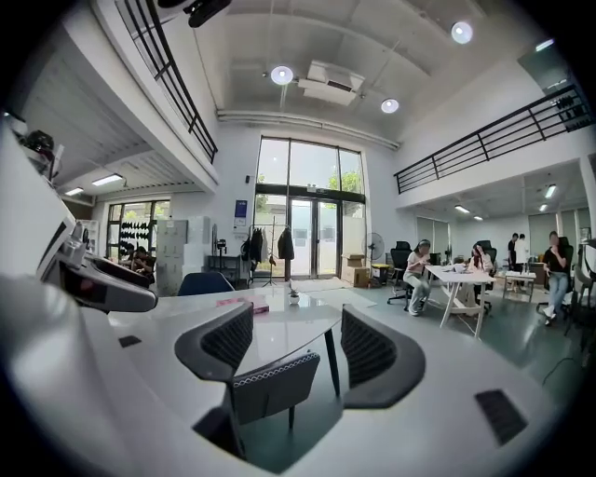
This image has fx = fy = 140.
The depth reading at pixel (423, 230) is 14.5 ft.
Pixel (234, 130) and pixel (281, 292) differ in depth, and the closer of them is pixel (281, 292).
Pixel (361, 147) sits 13.6 ft from the camera.
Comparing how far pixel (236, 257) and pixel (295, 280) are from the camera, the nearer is pixel (236, 257).
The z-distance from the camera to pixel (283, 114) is 10.8 ft.
